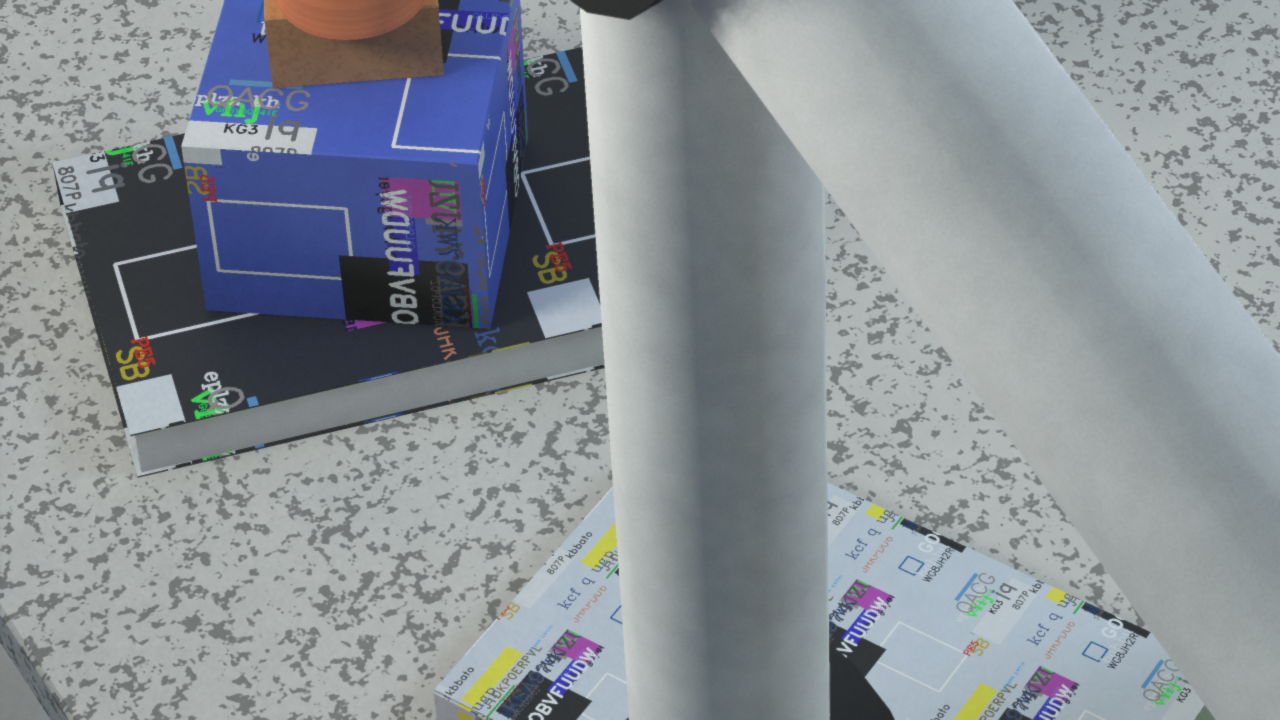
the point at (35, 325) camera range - 1.54 metres
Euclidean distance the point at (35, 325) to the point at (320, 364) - 0.14 metres
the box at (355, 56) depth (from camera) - 1.45 metres
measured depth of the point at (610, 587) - 1.39 metres
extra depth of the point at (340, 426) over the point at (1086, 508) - 0.67 metres
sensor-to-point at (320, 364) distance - 1.49 metres
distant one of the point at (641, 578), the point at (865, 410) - the point at (865, 410)
